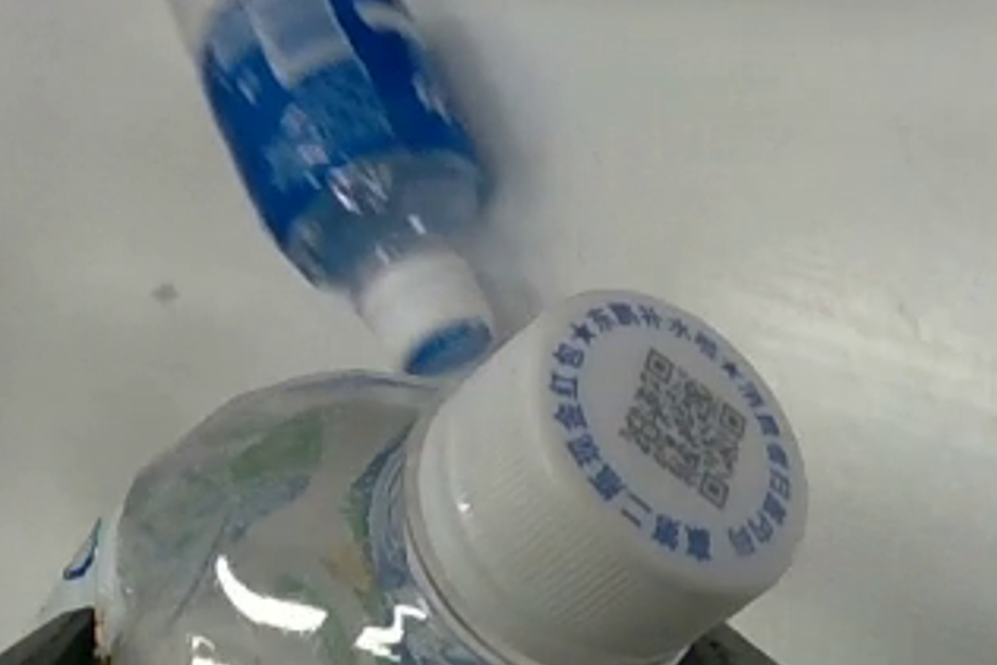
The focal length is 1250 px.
With focus locked on the white cap at (610, 474), does the bottle at (351, 149) sit behind the focus or in front of the focus?
1) behind the focus
2) in front of the focus
-> 1
Which way in the image would the white cap at (610, 474) need to slide to cover the bottle at (351, 149), right or left?
1) left
2) right
-> 1
To make the bottle at (351, 149) as far from the camera as the white cap at (610, 474), which way would the bottle at (351, 149) need to move, toward the camera or away from the camera?
1) away from the camera
2) toward the camera
-> 2
On a slide of this picture viewed from its printed side, which way from the bottle at (351, 149) is the white cap at (610, 474), right or left?
1) right
2) left
-> 1
